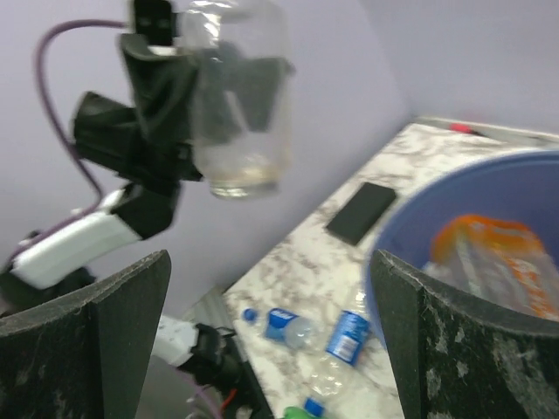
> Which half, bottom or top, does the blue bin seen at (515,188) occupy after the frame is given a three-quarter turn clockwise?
top
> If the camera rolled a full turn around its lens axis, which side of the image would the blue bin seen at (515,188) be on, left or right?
right
